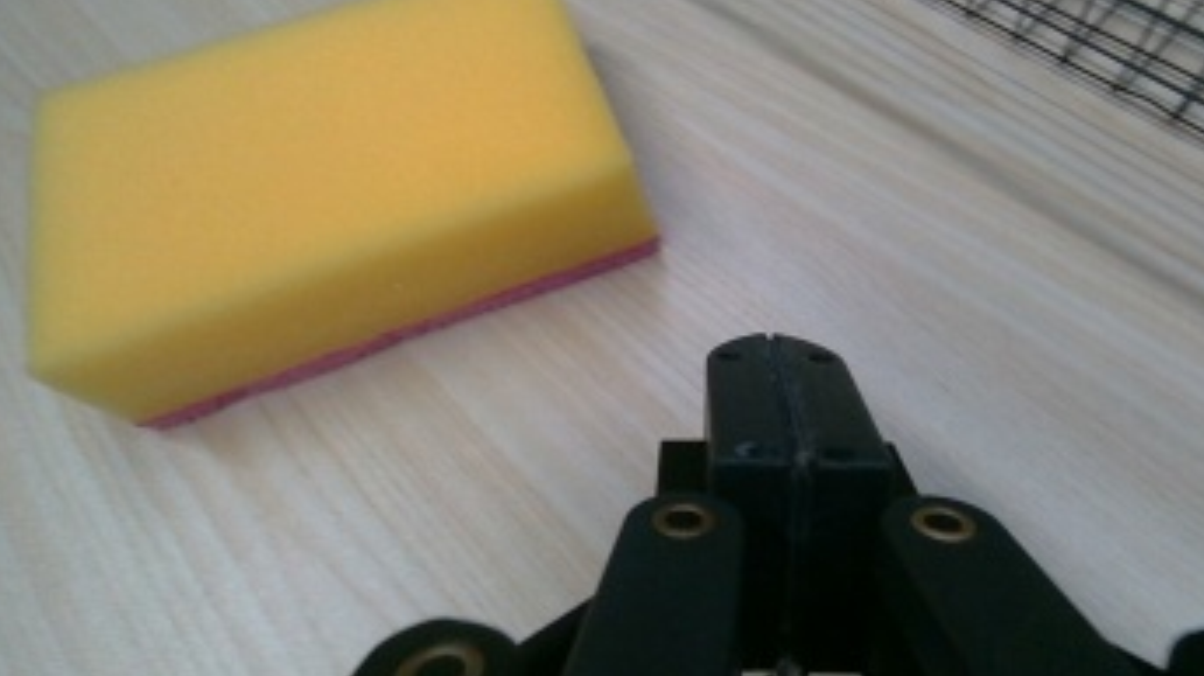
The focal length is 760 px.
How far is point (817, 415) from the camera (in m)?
0.085
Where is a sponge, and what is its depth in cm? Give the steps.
Pixel: (323, 183)
Endpoints: (28, 287), (602, 95)
Apparent span = sqrt((602 - 28)^2 + (287 - 95)^2) = 605 px
Physical span: about 10.8 cm
Depth = focal length * physical span / apparent span = 760 * 10.8 / 605 = 13.6 cm
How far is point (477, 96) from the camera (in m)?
0.146
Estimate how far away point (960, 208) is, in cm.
16.0
